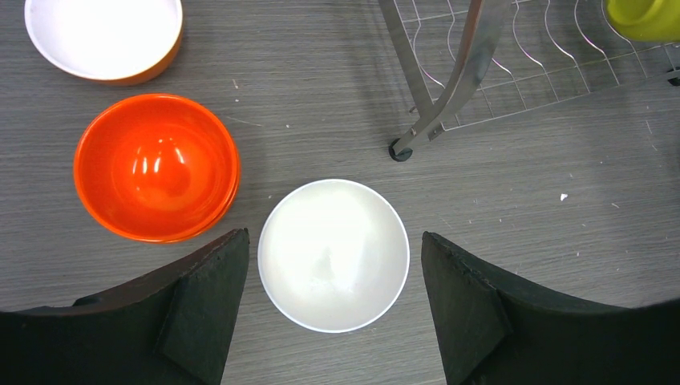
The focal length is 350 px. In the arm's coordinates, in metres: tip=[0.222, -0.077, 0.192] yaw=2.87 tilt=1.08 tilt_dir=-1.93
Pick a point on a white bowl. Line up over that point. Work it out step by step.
White bowl: at (333, 241)
Going straight down, the gripper lands at: (308, 251)
Offset right in the picture ≈ 0.023 m
Offset up in the picture ≈ 0.010 m
Picture right, in the arm's axes = (cos(yaw), sin(yaw)) = (cos(2.87), sin(2.87)) = (-0.963, 0.268)
Picture up, in the arm's axes = (-sin(yaw), cos(yaw)) = (-0.268, -0.963)
Move = offset right × picture right + offset up × picture up = 0.023 × (-0.963, 0.268) + 0.010 × (-0.268, -0.963) = (-0.025, -0.003) m
New position = tip + move = (0.222, -0.077) + (-0.025, -0.003) = (0.197, -0.080) m
Distance to move = √((-0.025)² + (-0.003)²) = 0.025 m
Lined up already (within 0.02 m)? 0.025 ≥ 0.02, so no
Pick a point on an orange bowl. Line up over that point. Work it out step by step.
Orange bowl: at (156, 164)
Going straight down, the gripper lands at: (308, 251)
Offset right in the picture ≈ -0.125 m
Offset up in the picture ≈ 0.067 m
Picture right, in the arm's axes = (cos(yaw), sin(yaw)) = (cos(2.87), sin(2.87)) = (-0.963, 0.268)
Picture up, in the arm's axes = (-sin(yaw), cos(yaw)) = (-0.268, -0.963)
Move = offset right × picture right + offset up × picture up = -0.125 × (-0.963, 0.268) + 0.067 × (-0.268, -0.963) = (0.102, -0.098) m
New position = tip + move = (0.222, -0.077) + (0.102, -0.098) = (0.324, -0.175) m
Distance to move = √(0.102² + (-0.098)²) = 0.141 m
Lined up already (within 0.02 m)? 0.141 ≥ 0.02, so no
